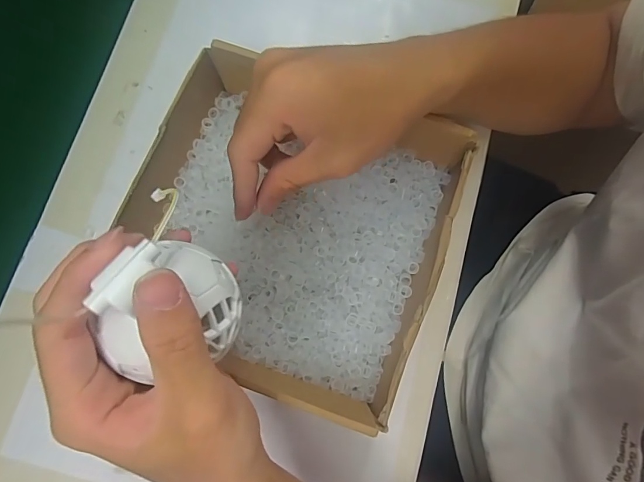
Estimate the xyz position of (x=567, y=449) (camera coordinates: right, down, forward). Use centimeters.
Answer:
(17.2, 14.6, 27.7)

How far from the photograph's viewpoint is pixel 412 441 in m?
0.298

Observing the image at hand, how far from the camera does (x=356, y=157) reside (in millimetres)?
225

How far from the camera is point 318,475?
0.296 m

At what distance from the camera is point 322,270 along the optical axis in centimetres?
29.5

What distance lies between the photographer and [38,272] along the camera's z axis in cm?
31.3

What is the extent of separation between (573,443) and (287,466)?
0.204 m

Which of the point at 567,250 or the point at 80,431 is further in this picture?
the point at 567,250

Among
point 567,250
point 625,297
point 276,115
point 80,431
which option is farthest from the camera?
point 567,250

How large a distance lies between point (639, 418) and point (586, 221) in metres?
0.163

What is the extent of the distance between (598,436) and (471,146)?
0.690ft

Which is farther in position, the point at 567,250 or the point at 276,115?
the point at 567,250

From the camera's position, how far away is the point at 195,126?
0.308 meters

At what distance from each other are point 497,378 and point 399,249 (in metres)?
0.166

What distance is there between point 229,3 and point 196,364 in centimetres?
35.4

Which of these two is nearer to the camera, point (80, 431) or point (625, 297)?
point (80, 431)

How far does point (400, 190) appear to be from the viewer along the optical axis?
12.08 inches

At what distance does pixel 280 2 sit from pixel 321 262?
0.253 metres

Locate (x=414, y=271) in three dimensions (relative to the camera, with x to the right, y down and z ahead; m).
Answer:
(0.069, 0.023, 0.296)

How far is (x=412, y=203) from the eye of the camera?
307 mm

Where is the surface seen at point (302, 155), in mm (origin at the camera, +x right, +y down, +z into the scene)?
(-11, -48, 224)

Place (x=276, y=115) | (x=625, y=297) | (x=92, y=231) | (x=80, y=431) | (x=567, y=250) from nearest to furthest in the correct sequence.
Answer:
(x=80, y=431) → (x=276, y=115) → (x=625, y=297) → (x=92, y=231) → (x=567, y=250)

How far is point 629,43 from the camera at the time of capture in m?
0.278
